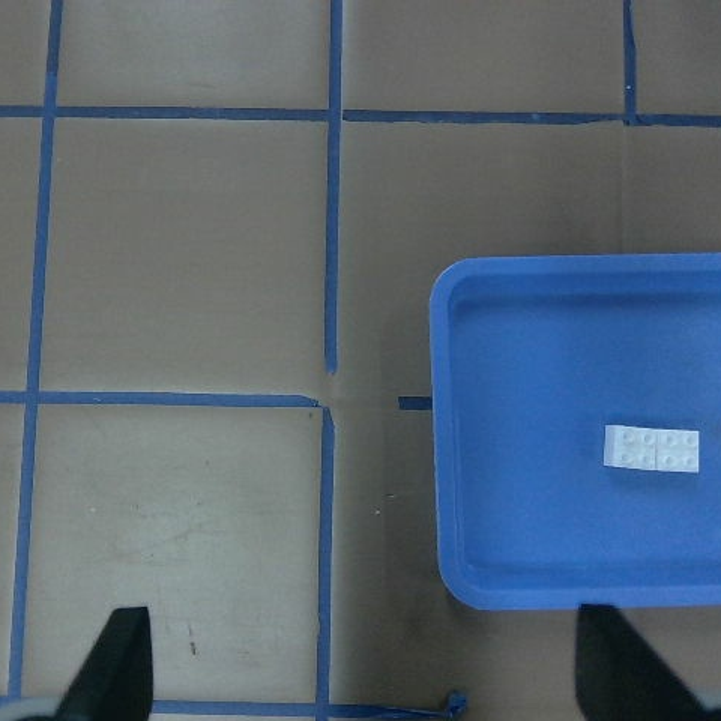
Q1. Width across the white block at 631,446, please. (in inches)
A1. Approximately 1.2 in.

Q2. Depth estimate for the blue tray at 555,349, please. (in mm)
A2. Approximately 558 mm.

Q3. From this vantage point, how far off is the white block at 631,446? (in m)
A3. Approximately 0.534 m.

